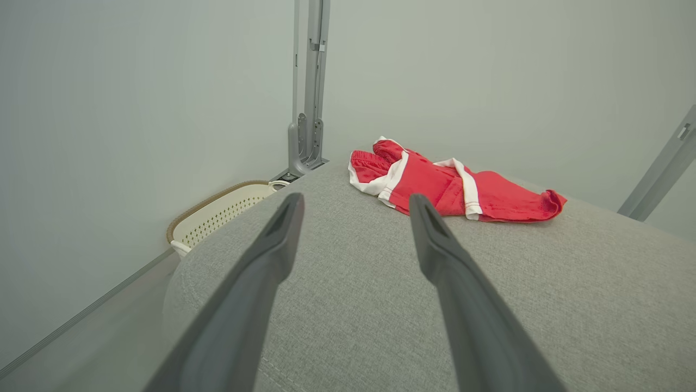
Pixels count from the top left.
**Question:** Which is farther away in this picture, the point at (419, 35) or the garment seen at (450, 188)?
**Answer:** the point at (419, 35)

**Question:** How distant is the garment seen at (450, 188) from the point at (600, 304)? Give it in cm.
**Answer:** 18.0 cm

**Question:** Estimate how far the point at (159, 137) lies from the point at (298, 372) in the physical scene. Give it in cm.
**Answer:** 46.5 cm

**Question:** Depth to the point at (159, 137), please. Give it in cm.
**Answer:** 45.8 cm

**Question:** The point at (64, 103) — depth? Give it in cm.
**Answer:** 31.7 cm

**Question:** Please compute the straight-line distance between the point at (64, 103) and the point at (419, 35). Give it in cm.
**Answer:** 72.8 cm

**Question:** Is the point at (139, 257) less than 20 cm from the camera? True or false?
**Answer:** false

